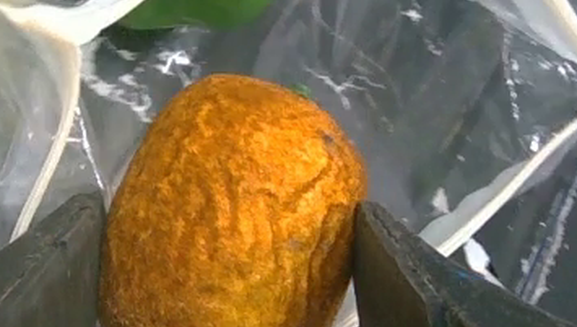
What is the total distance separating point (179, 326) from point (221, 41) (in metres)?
0.141

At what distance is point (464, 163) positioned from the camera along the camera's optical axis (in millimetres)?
315

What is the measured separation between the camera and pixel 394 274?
0.110 m

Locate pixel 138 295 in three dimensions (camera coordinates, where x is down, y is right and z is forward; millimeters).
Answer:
(25, -28, 131)

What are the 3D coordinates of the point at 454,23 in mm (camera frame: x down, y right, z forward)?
(-64, 75, 322)

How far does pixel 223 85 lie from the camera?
143mm

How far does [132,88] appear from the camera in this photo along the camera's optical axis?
8.95 inches

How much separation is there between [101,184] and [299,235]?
104 millimetres

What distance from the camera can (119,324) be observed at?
0.136 metres

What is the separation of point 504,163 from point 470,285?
244 millimetres

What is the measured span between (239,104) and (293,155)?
0.049 ft

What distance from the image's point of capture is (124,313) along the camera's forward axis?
0.439 ft

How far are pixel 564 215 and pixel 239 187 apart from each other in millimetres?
255

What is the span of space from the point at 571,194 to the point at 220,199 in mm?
265

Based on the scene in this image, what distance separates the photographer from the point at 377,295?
0.121 m

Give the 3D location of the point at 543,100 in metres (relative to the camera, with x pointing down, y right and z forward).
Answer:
(-0.031, 0.124, 0.353)

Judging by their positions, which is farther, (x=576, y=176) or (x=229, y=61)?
(x=576, y=176)

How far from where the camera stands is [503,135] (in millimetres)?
332

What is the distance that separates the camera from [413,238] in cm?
12.1
